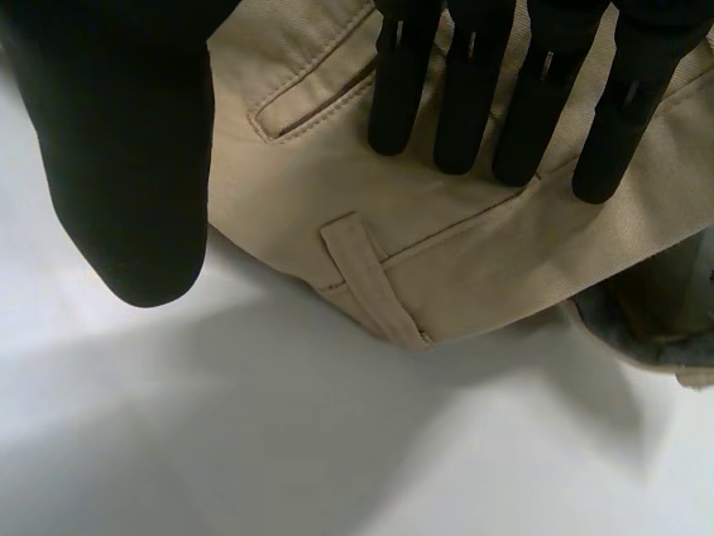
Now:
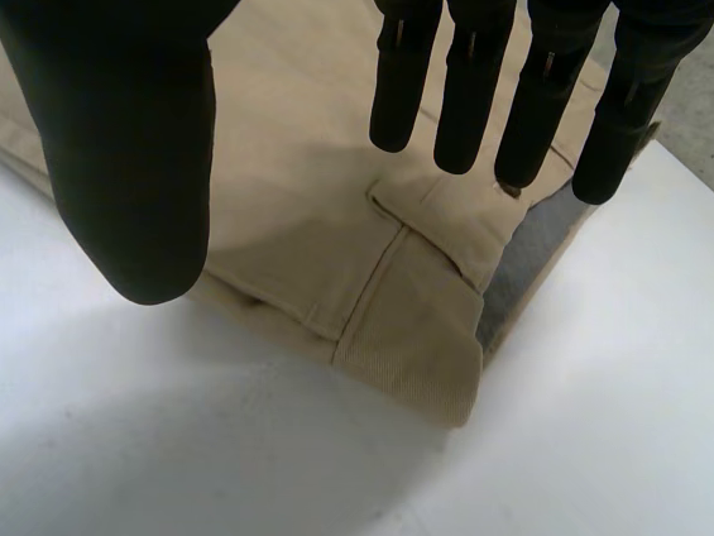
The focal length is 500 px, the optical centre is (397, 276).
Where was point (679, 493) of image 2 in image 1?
out of view
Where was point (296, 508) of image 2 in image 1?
out of view
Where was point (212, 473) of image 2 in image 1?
out of view
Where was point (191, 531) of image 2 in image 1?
out of view
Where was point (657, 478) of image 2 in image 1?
out of view
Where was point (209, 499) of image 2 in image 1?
out of view
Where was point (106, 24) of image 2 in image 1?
on the gripper
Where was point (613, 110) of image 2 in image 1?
on the gripper
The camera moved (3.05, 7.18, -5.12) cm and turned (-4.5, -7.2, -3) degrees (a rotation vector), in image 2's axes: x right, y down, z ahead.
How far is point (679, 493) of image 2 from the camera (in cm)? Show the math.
Match in image 1: out of view, so can't triangulate
Estimated depth ≈ 18.4 cm
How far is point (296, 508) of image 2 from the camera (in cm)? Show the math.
Match in image 1: out of view, so can't triangulate
Estimated depth ≈ 11.5 cm
